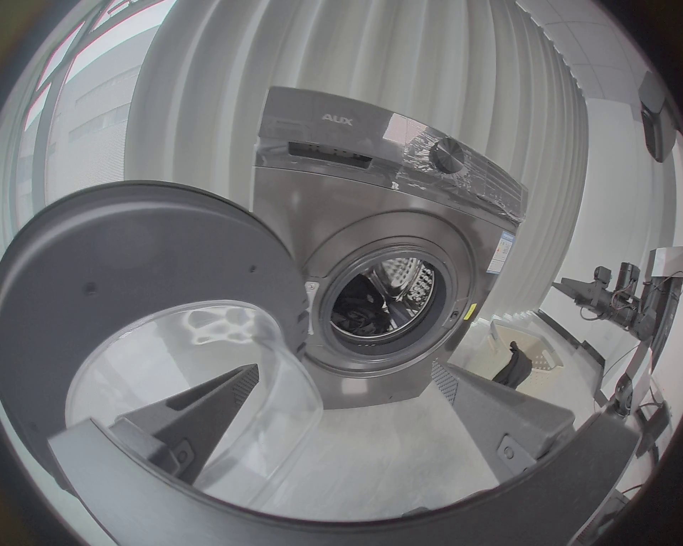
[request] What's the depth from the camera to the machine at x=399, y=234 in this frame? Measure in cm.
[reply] About 31.5 cm
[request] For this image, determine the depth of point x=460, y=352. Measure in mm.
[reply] About 936 mm
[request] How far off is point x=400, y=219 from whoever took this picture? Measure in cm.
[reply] About 30.0 cm
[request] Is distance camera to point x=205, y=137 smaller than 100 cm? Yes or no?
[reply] Yes
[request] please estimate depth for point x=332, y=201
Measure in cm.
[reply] About 26.6 cm
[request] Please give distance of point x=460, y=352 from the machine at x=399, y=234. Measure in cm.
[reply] About 102.8 cm
